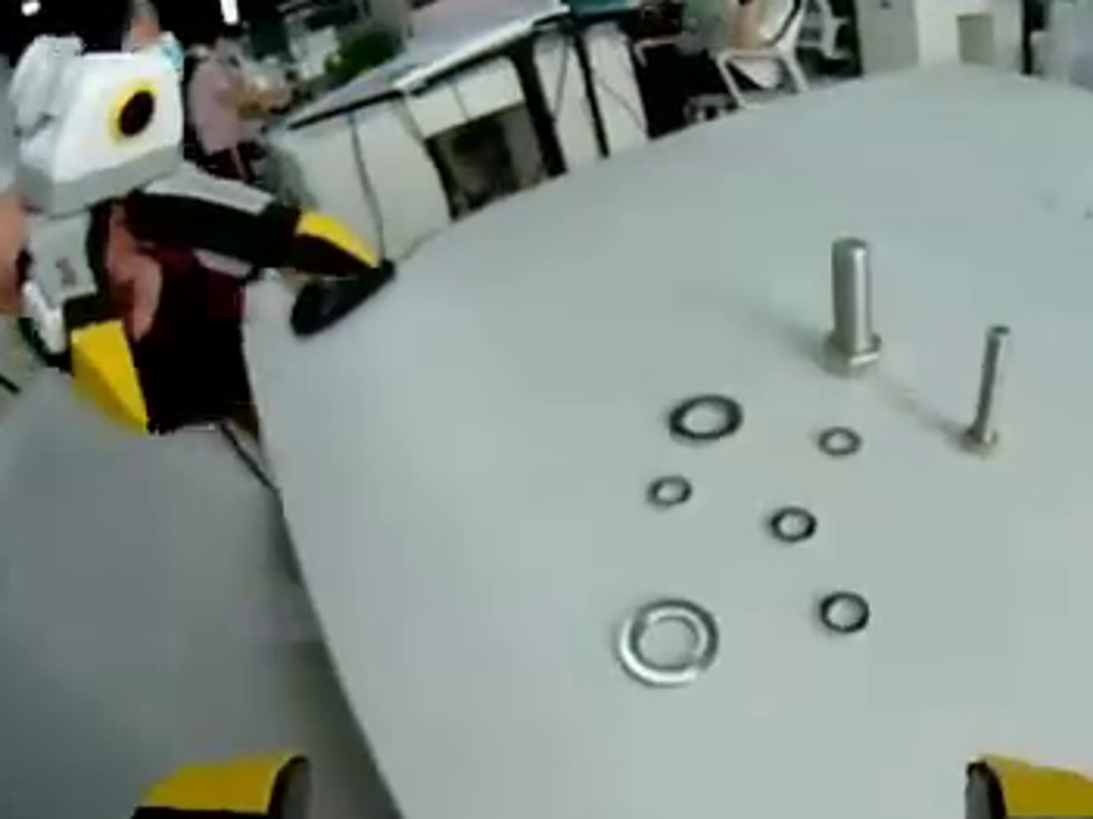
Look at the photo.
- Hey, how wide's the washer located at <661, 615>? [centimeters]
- The washer located at <661, 615>: about 3.5 centimeters.
